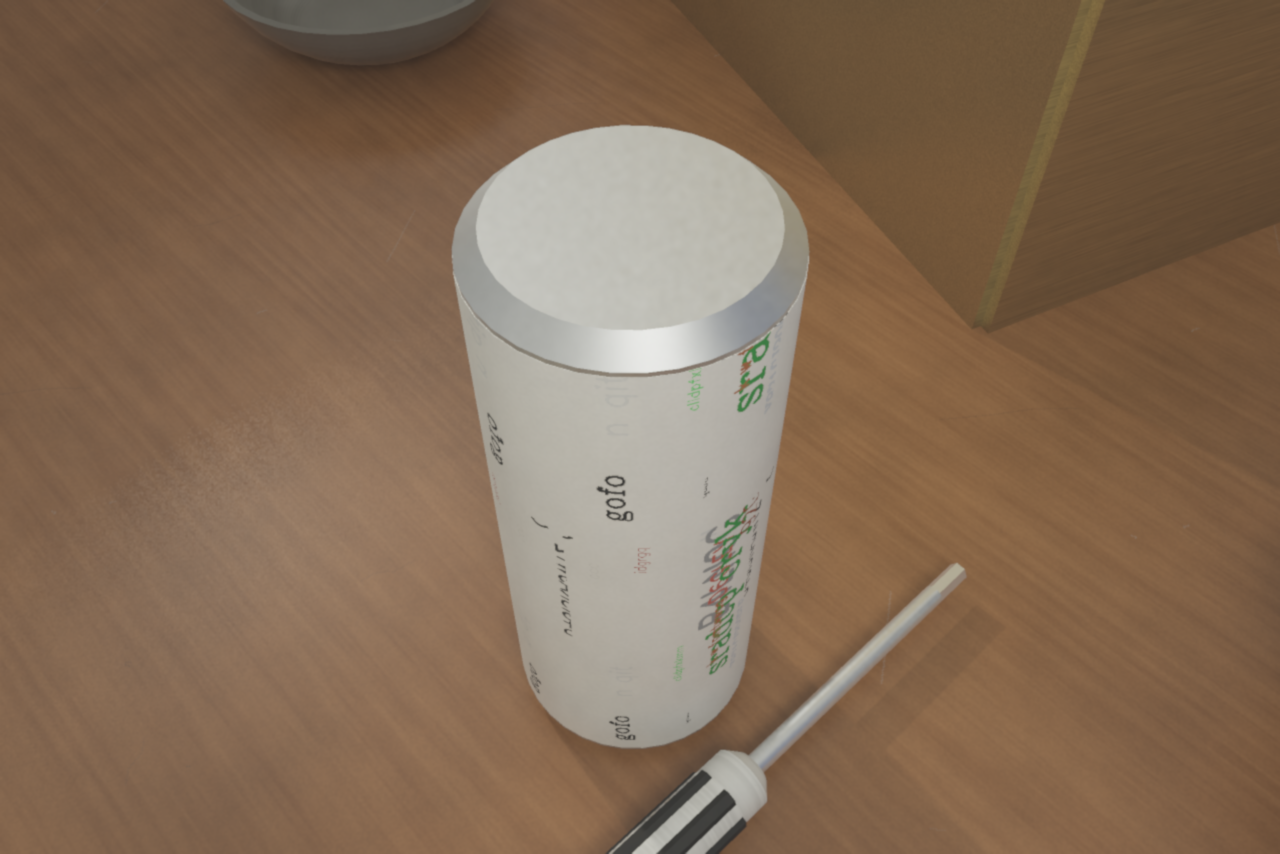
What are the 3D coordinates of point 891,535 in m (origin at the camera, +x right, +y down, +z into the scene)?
(0.065, 0.028, 0.287)

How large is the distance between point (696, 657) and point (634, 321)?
9.3 cm

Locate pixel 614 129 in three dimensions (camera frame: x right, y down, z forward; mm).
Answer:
(-4, -47, 176)

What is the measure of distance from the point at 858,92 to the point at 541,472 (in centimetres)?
22.2

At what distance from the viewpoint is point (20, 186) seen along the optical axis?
37.5 cm

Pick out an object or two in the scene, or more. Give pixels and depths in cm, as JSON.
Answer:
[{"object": "can", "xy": [631, 413], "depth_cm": 15.5}]

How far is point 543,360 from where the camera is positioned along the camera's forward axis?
151mm

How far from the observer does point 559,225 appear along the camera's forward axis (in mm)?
161

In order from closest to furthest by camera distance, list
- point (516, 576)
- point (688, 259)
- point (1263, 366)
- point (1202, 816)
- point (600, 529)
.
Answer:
1. point (688, 259)
2. point (600, 529)
3. point (516, 576)
4. point (1202, 816)
5. point (1263, 366)

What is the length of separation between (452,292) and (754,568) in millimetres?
167

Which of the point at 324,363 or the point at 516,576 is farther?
the point at 324,363

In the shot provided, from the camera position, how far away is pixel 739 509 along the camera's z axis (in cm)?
18.6

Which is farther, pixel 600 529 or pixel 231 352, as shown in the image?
pixel 231 352

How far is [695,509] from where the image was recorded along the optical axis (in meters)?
0.177

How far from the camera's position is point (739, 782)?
23.1cm

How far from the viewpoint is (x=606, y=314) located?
0.150 metres

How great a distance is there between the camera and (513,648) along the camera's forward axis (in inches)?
10.51

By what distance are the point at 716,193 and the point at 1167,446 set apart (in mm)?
197
